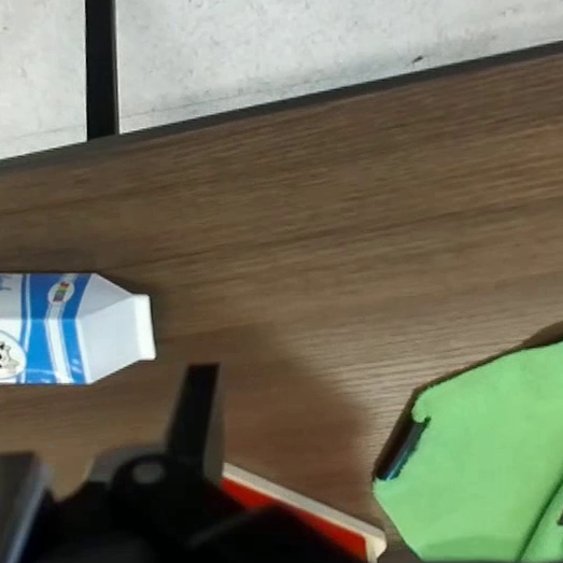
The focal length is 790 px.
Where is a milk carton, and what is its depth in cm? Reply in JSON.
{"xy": [50, 329], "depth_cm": 36.7}
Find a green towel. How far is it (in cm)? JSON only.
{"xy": [537, 416], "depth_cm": 43.8}
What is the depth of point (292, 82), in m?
1.071
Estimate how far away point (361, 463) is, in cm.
46.3
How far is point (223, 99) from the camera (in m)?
1.088
